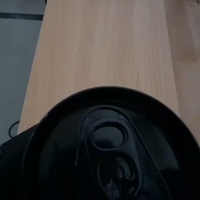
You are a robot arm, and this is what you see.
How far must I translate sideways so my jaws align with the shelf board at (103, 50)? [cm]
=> 2.8 right
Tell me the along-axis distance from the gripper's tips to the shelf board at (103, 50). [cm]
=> 17.4
